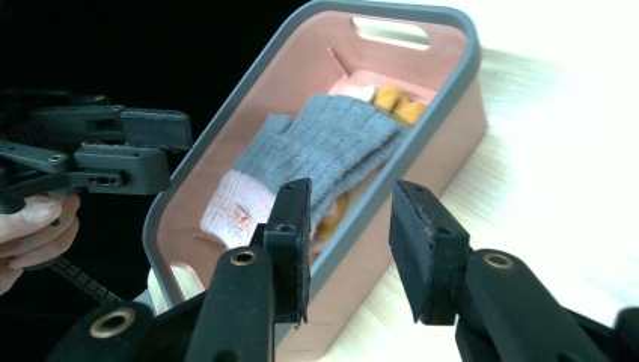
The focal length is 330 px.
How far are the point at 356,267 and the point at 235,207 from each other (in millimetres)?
97

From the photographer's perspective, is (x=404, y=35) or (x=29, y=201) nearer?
(x=29, y=201)

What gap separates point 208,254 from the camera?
32.7 centimetres

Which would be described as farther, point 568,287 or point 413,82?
point 413,82

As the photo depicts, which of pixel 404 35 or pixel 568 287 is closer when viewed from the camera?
pixel 568 287

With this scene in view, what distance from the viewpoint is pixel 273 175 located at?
23.8 cm

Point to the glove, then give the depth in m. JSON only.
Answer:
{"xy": [332, 147], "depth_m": 0.240}

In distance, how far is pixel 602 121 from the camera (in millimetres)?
208

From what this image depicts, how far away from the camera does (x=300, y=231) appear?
0.241 ft

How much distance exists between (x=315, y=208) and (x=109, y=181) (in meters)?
0.121

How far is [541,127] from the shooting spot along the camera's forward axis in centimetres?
22.7

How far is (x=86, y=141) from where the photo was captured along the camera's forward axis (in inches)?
8.10

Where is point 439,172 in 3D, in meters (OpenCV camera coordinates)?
(0.081, -0.006, 0.222)

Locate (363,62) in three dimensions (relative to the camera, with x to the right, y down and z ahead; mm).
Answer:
(45, -119, 328)

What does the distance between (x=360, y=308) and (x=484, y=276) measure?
200mm

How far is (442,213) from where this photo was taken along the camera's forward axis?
0.081m

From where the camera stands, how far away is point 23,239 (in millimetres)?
196

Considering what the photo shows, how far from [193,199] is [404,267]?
271mm
